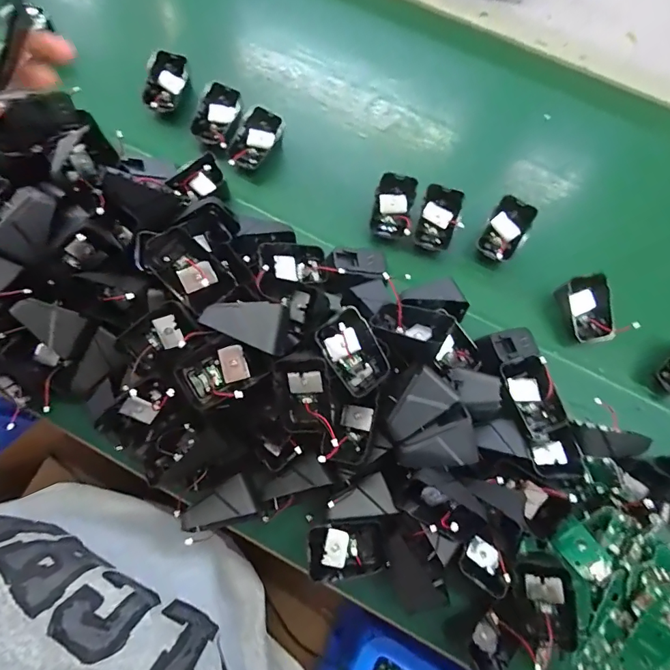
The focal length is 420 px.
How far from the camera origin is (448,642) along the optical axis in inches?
14.54

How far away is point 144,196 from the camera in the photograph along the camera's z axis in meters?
0.392

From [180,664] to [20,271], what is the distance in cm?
34.5

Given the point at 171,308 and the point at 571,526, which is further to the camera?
the point at 571,526

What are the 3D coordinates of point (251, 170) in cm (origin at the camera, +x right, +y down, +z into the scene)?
(-10.0, -19.6, 50.1)

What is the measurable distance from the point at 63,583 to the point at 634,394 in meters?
0.502

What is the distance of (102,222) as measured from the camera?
0.395 m

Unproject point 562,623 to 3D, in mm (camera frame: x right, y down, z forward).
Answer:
(185, 235, 342)

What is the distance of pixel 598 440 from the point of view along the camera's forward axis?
37.3cm

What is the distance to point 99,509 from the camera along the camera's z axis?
41.2 cm

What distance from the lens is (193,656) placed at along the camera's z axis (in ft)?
0.766

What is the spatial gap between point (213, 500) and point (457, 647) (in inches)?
9.83

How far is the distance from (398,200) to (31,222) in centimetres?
35.4

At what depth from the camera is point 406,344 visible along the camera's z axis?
374mm

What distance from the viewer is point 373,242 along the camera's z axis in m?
0.484

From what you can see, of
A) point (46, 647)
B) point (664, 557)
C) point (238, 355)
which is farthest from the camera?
point (664, 557)

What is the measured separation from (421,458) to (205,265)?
0.242 meters

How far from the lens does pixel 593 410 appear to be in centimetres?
42.4

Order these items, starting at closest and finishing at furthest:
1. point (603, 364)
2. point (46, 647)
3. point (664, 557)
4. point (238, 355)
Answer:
point (46, 647) → point (238, 355) → point (664, 557) → point (603, 364)

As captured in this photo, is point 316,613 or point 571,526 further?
point 316,613

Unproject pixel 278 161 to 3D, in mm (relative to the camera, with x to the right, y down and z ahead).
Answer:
(-68, -208, 504)

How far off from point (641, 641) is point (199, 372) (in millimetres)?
435

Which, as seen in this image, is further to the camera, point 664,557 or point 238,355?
point 664,557
